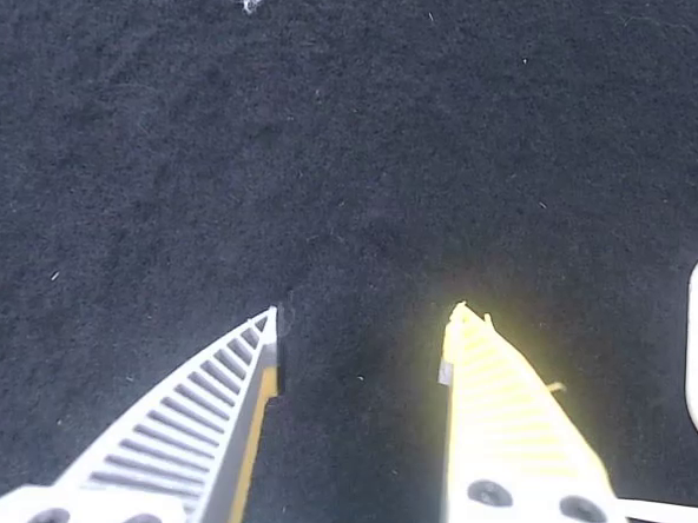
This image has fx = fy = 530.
What distance separates the point at 331,441 from the point at 646,285, in cm? A rough figure will do. Say it as you would aloud.
twelve centimetres
How far is the point at 364,11 to the point at 213,385, in cm? A rough figure will do. Say it as you would aloud.
seventeen centimetres
Which is the more distant of the point at 646,285 and the point at 294,481?
the point at 646,285
What depth does the camera see the point at 405,91 at, in cm? A rough figure will do. Say it as you would aloud.
twenty centimetres
